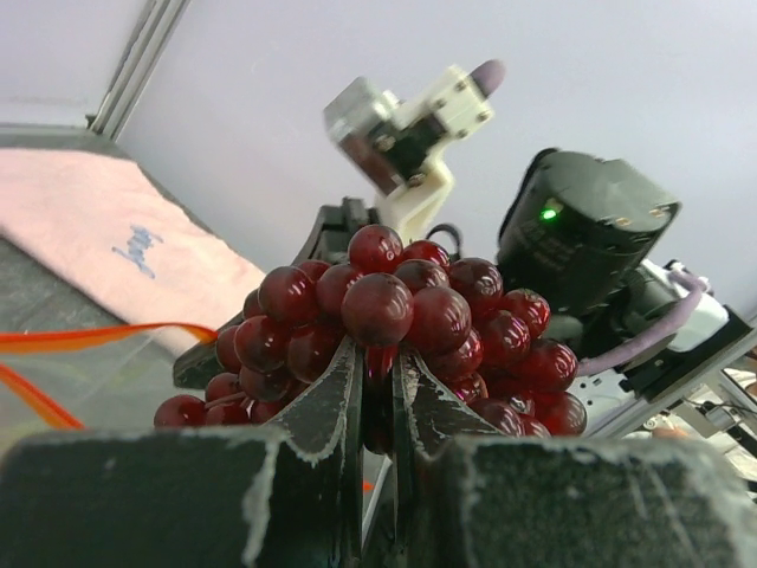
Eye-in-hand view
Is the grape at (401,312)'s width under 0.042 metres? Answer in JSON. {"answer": true}
